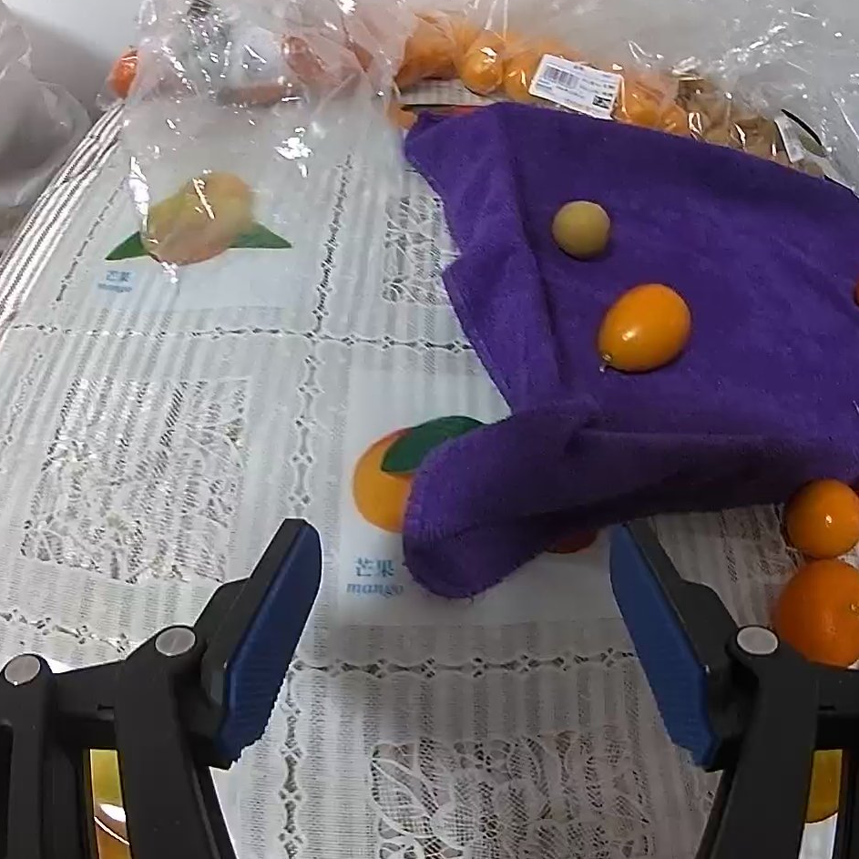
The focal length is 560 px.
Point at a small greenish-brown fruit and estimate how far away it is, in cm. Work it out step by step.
Position in the image: (583, 225)
Edges: (581, 200), (581, 259)
Apparent size = 259 - 200 = 59 px
Actual size ~ 2.7 cm
Distance from the camera = focal length * actual size / apparent size = 560 * 2.7 / 59 = 25.6 cm
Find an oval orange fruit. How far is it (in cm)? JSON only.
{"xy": [826, 513], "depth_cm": 17.4}
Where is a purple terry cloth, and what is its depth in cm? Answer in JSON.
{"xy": [785, 390], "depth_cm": 23.1}
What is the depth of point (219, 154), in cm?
24.0
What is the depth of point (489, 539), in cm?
15.8
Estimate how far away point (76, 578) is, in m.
0.14
